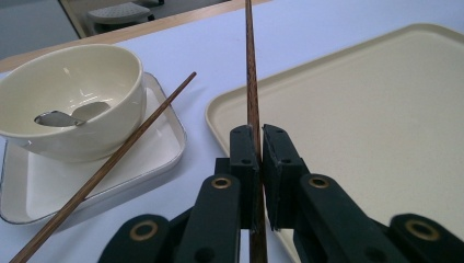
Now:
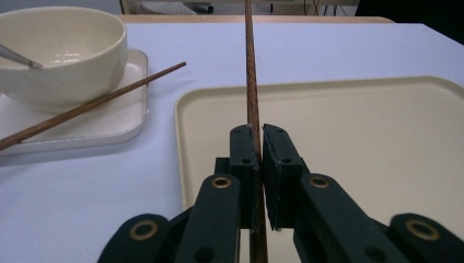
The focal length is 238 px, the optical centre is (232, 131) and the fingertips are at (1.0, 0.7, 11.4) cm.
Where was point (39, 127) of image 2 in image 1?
[95, 179]
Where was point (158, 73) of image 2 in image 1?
[175, 91]
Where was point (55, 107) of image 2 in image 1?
[98, 154]
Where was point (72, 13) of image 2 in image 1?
[75, 54]
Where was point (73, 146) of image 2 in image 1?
[131, 185]
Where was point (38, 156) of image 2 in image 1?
[101, 205]
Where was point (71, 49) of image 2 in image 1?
[85, 91]
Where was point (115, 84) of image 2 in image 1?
[143, 115]
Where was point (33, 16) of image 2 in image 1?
[37, 68]
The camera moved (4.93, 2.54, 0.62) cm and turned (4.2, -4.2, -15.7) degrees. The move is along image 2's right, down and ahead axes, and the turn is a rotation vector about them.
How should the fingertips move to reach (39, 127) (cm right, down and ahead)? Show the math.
Match in image 1: (95, 179)
Lens distortion: small
With the camera's turn undone = (95, 179) rotated by (-4.2, 4.2, 15.7) degrees = (106, 159)
Disparity in x = 106 - 39 = 67 px
Pixels from centre = 106 - 232 = -126 px
Depth = (focal length × move right - pixels from centre × move ahead) / disparity = (238 × 4.93 - (-126) × 0.62) / 67 = (1173.34 - (-78.12)) / 67 = 1251.46 / 67 = 18.7 cm
Right of the camera ≈ -15.4 cm
Down from the camera ≈ -0.4 cm
Offset = (right, down, depth) - fingertips = (-15.4, -0.4, 18.7) - (1.0, 0.7, 11.4) = (-16.4, -1.1, 7.3) cm
If I closed now, would that point be between the fingertips? no
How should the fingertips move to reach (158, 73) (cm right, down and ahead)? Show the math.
Match in image 1: (175, 91)
Lens distortion: small
With the camera's turn undone = (175, 91) rotated by (-4.2, 4.2, 15.7) degrees = (204, 98)
Disparity in x = 204 - 158 = 46 px
Pixels from centre = 204 - 232 = -28 px
Depth = (focal length × move right - pixels from centre × move ahead) / disparity = (238 × 4.93 - (-28) × 0.62) / 46 = (1173.34 - (-17.36)) / 46 = 1190.7 / 46 = 25.9 cm
Right of the camera = (x - centre x) × depth / focal length = (158 - 232) × 25.9 / 238 = -8.1 cm
Down from the camera = (y - centre y) × depth / focal length = (73 - 131) × 25.9 / 238 = -6.3 cm
Offset = (right, down, depth) - fingertips = (-8.1, -6.3, 25.9) - (1.0, 0.7, 11.4) = (-9.1, -7.0, 14.5) cm
If I closed now, would that point be between the fingertips? no
